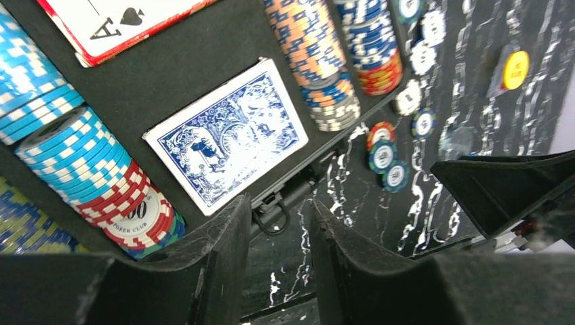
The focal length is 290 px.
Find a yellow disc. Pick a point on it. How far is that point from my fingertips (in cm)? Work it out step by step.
Where the fingertips would meet: pixel (277, 200), depth ≈ 14.9 cm
Yellow disc: pixel (518, 61), depth ≈ 39.8 cm
Forward = object depth − fingertip depth = 39.8 − 14.9 = 24.9 cm
Right of the fingertips ≈ 32.7 cm
Down from the fingertips ≈ -16.1 cm
Straight-line distance = √(forward² + right² + down²) = √(24.9² + 32.7² + (-16.1)²) = 44.1 cm
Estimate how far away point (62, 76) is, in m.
0.143
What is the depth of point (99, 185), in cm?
14.8
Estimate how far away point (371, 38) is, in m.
0.212
